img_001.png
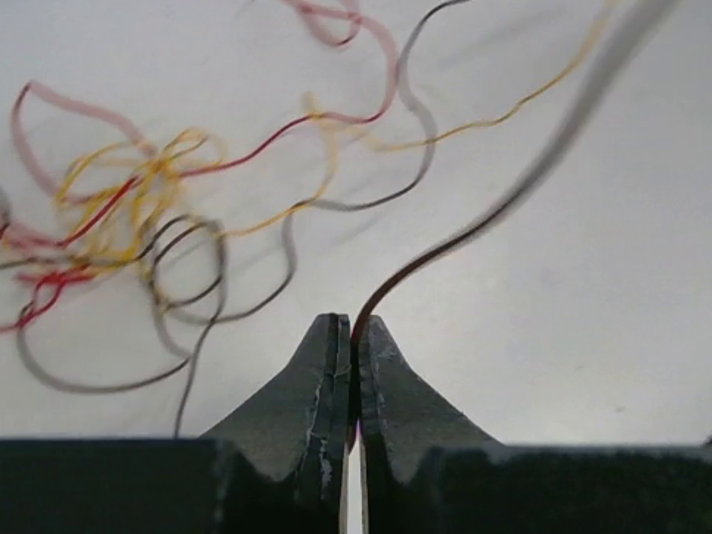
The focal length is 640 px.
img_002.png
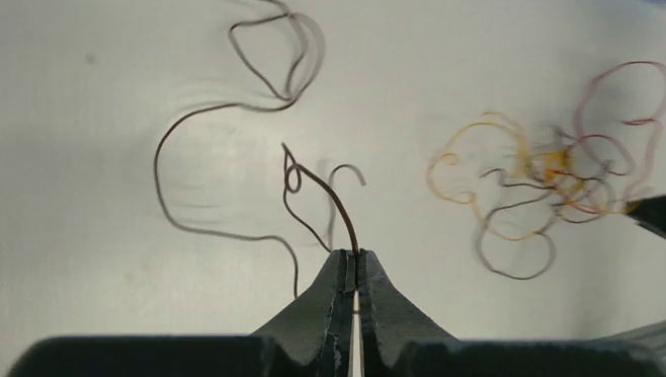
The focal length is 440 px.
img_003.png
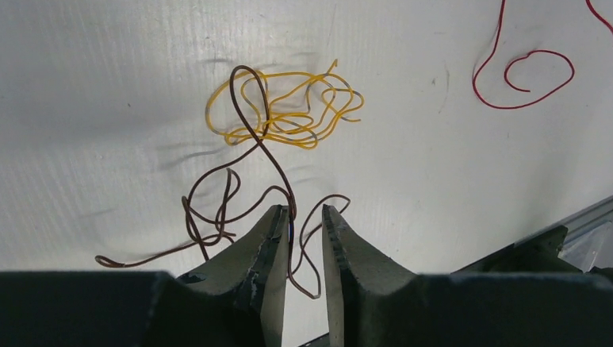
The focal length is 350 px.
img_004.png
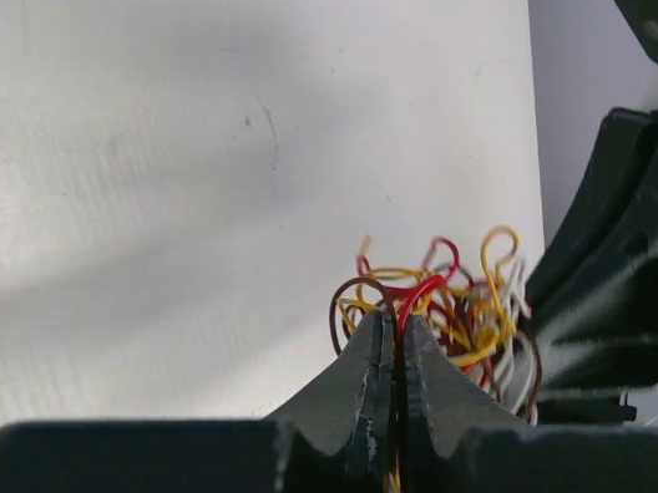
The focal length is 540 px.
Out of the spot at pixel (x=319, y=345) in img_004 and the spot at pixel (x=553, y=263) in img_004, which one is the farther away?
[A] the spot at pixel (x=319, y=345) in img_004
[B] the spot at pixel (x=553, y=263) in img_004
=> A
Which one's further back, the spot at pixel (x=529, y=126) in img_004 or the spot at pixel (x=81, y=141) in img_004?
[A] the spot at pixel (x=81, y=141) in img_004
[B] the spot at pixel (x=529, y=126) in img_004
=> B
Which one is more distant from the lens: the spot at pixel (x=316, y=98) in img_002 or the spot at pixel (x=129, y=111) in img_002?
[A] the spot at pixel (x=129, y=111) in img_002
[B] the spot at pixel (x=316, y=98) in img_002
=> B
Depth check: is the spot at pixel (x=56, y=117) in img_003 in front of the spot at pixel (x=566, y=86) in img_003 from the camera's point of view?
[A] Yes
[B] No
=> A
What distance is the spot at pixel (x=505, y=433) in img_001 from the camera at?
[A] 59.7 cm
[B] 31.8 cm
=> B
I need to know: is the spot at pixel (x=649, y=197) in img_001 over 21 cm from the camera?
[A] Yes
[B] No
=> A
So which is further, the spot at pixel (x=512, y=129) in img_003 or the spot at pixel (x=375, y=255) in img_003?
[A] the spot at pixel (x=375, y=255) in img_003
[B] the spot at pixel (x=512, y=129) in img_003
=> B
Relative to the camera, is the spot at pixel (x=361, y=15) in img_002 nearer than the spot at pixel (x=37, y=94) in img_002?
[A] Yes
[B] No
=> B
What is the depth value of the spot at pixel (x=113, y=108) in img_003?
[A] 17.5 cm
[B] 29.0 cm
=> A
